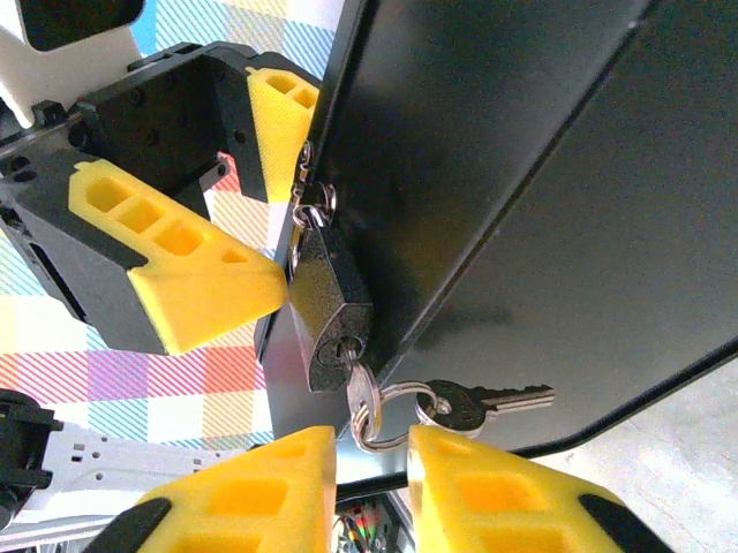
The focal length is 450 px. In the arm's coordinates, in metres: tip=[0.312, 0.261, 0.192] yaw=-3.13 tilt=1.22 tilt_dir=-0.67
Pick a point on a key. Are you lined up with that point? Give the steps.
Key: pixel (465, 408)
Spot straight below the gripper: (481, 437)
Offset right in the picture ≈ -0.005 m
Offset up in the picture ≈ 0.006 m
Picture right, in the arm's axes = (cos(yaw), sin(yaw)) = (cos(-3.13), sin(-3.13)) = (-1.000, -0.012)
Picture up, in the arm's axes = (-sin(yaw), cos(yaw)) = (0.012, -1.000)
Move = offset right × picture right + offset up × picture up = -0.005 × (-1.000, -0.012) + 0.006 × (0.012, -1.000) = (0.005, -0.006) m
Target = tip + move = (0.312, 0.261) + (0.005, -0.006) = (0.317, 0.255) m
Distance to move = √(0.005² + (-0.006)²) = 0.008 m
Lined up (within 0.02 m)? 0.008 < 0.02, so yes
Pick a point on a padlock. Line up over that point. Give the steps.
Padlock: pixel (329, 296)
Spot straight below the gripper: (481, 437)
Offset right in the picture ≈ -0.015 m
Offset up in the picture ≈ 0.033 m
Picture right, in the arm's axes = (cos(yaw), sin(yaw)) = (cos(-3.13), sin(-3.13)) = (-1.000, -0.012)
Picture up, in the arm's axes = (-sin(yaw), cos(yaw)) = (0.012, -1.000)
Move = offset right × picture right + offset up × picture up = -0.015 × (-1.000, -0.012) + 0.033 × (0.012, -1.000) = (0.015, -0.033) m
Target = tip + move = (0.312, 0.261) + (0.015, -0.033) = (0.327, 0.228) m
Distance to move = √(0.015² + (-0.033)²) = 0.036 m
Lined up before the move (within 0.02 m)? 0.036 ≥ 0.02, so no
